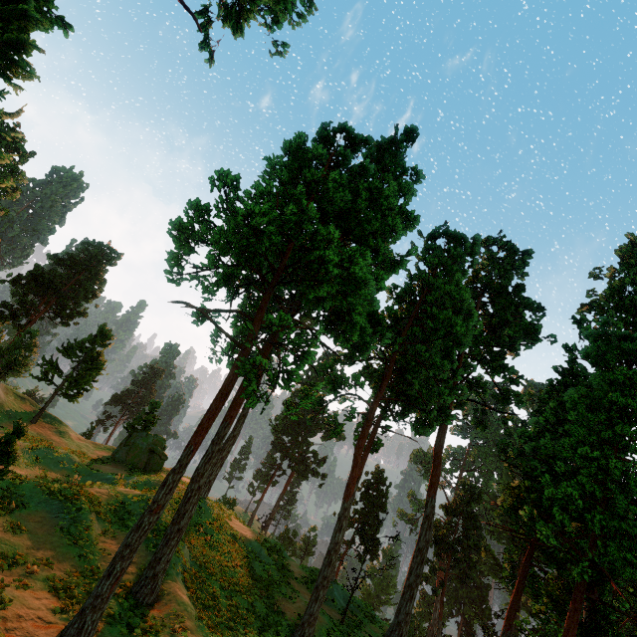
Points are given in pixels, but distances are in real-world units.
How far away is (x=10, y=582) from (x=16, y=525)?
12.6 ft

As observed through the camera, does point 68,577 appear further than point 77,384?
No

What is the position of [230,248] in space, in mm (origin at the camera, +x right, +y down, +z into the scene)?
(-3572, -2845, 12914)

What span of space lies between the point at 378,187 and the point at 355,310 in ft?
32.0

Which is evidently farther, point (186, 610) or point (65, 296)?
point (65, 296)

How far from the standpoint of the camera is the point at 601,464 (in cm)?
1483

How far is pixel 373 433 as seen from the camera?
30953 mm

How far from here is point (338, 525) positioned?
18.8 meters

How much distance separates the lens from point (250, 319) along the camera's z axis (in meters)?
13.8

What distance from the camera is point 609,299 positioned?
1228 inches

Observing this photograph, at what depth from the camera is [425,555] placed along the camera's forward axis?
82.8 feet

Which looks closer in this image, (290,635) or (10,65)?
(10,65)

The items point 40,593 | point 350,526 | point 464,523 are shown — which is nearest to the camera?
point 40,593

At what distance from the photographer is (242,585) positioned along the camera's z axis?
18.3 metres

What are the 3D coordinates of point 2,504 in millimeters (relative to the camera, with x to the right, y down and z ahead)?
(-14604, 8578, 14719)

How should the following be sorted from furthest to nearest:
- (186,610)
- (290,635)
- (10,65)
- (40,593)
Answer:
(290,635)
(186,610)
(40,593)
(10,65)

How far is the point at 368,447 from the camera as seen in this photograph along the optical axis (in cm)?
3038

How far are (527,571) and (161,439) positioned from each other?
32562mm

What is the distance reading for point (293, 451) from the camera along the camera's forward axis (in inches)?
2594

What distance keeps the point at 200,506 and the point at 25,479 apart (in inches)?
417

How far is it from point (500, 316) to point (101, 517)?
36.5 m

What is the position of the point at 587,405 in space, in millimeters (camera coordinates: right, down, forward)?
(15440, 4995, 18266)

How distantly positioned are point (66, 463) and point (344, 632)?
81.2ft
